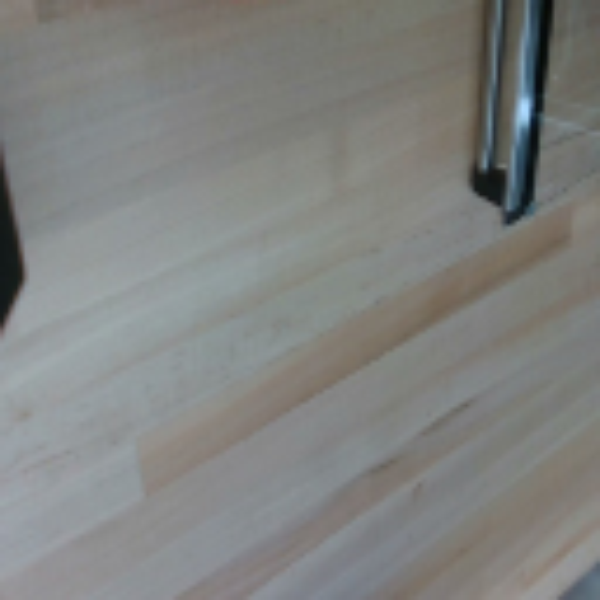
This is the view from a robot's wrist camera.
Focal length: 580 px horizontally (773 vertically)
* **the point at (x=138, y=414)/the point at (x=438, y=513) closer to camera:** the point at (x=138, y=414)
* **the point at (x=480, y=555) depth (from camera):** 60.9 cm
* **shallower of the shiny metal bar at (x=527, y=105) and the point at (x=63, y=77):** the point at (x=63, y=77)
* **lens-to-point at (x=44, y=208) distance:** 30.3 cm
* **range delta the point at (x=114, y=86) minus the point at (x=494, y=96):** -11.4 cm
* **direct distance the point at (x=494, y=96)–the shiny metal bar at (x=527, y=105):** 2.9 cm
